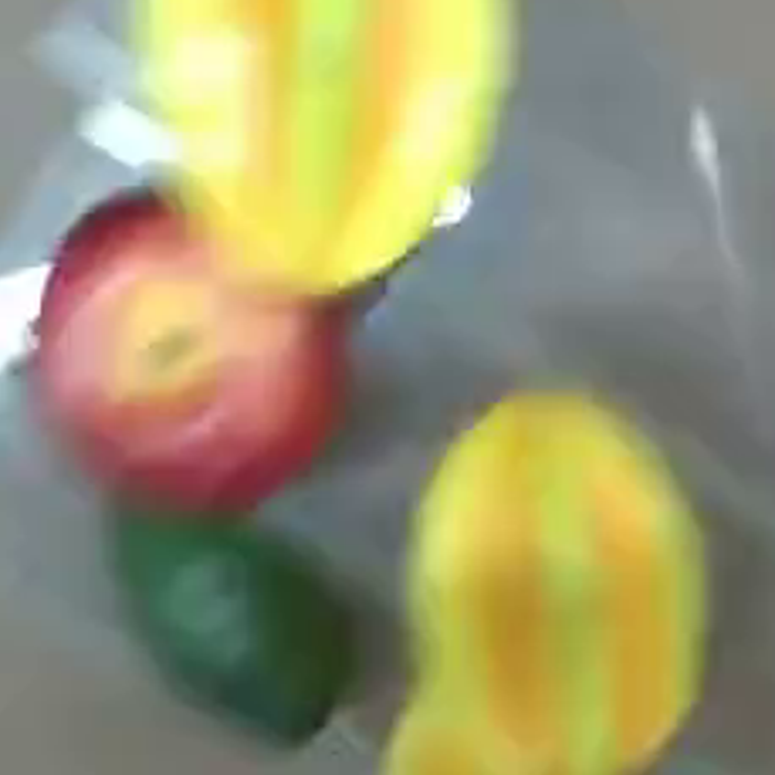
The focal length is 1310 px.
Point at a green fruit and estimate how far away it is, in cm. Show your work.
Location: (238, 614)
Edge pixels: (112, 559), (351, 679)
Size in the image = √((351 − 112)² + (679 − 559)²) = 267 px
Actual size ≈ 8.0 cm
Depth = focal length × actual size / size in the image = 1310 × 8.0 / 267 = 39.3 cm
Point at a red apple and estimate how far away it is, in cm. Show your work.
Location: (191, 387)
Edge pixels: (48, 290), (314, 453)
Size in the image = √((314 − 48)² + (453 − 290)²) = 312 px
Actual size ≈ 7.1 cm
Depth = focal length × actual size / size in the image = 1310 × 7.1 / 312 = 29.8 cm
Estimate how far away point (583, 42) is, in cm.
45.0
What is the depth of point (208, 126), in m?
0.252
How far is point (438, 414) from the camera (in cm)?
46.2
